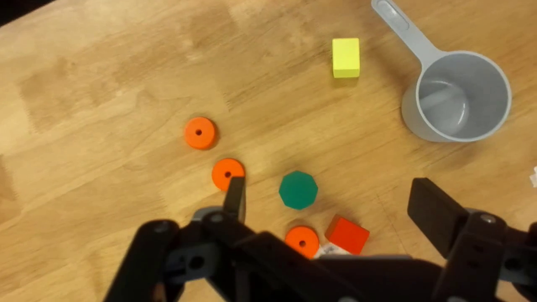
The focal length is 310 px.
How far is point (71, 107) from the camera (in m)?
0.36
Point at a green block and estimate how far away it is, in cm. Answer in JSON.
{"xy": [299, 189], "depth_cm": 30.4}
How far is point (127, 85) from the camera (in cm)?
36.4
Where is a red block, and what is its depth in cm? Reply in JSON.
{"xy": [345, 234], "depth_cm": 30.4}
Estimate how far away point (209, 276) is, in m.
0.12
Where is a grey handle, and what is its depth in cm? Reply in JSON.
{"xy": [428, 53], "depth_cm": 29.1}
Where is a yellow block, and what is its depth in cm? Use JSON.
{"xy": [345, 46], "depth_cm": 32.6}
